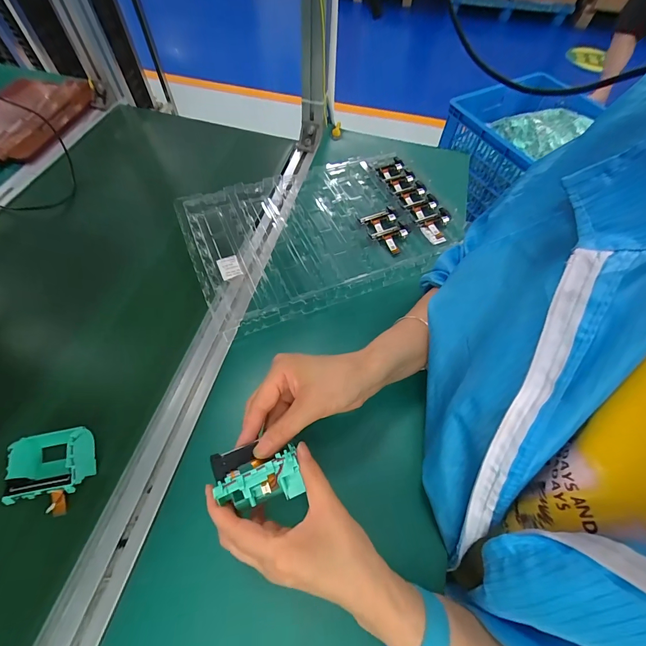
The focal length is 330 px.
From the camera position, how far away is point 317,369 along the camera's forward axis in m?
0.29

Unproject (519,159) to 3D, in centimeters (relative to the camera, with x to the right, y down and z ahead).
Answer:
(64.8, -53.8, 109.1)

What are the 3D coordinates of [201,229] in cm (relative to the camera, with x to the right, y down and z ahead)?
(-19.3, -14.9, 52.6)

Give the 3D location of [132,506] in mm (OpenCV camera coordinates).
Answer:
(-205, 197, 355)

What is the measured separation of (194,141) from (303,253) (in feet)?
1.55

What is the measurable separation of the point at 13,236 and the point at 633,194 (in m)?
0.73

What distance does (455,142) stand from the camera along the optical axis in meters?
1.26

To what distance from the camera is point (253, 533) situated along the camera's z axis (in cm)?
24.8

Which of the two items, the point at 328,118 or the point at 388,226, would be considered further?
the point at 328,118

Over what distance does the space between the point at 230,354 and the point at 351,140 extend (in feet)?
1.65

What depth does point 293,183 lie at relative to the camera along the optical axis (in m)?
0.60

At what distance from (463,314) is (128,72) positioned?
5.404 ft

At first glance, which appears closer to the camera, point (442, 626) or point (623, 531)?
point (623, 531)

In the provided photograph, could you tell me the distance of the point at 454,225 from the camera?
1.849 ft

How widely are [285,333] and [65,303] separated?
0.37 metres

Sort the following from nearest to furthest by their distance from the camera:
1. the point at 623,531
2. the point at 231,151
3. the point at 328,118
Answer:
the point at 623,531
the point at 328,118
the point at 231,151

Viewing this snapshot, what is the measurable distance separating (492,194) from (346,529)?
4.284ft

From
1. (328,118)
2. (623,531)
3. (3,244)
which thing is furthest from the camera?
(328,118)

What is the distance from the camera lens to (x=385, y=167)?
2.098 feet

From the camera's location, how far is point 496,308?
270 mm

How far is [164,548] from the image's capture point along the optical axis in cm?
33.7

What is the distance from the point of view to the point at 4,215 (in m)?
0.53
